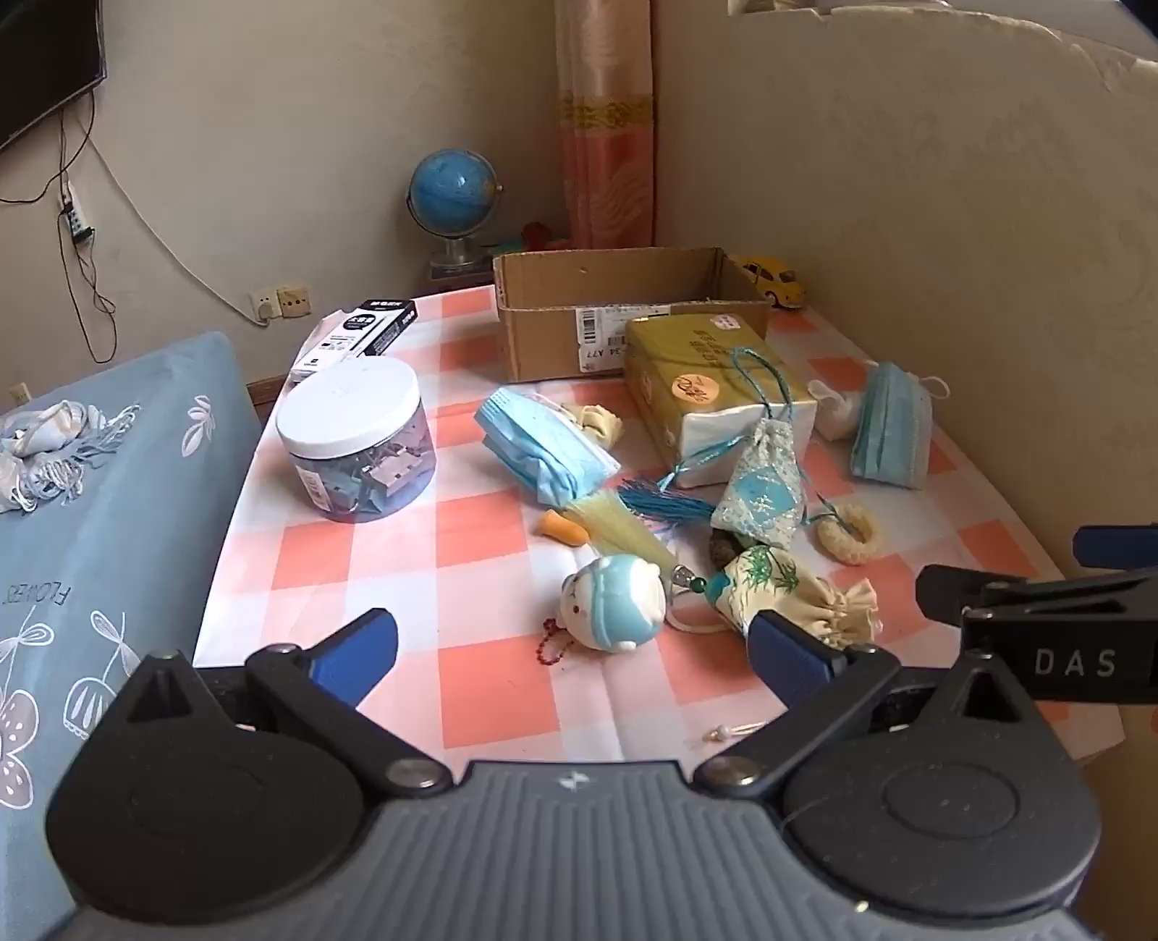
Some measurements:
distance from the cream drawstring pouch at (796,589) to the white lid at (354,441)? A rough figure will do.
26 cm

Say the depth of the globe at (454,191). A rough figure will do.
103 cm

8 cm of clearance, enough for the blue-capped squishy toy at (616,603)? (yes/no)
yes

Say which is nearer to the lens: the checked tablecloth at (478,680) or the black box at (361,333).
the checked tablecloth

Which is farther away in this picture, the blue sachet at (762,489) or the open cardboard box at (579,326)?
the open cardboard box

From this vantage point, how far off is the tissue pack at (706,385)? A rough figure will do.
33 cm

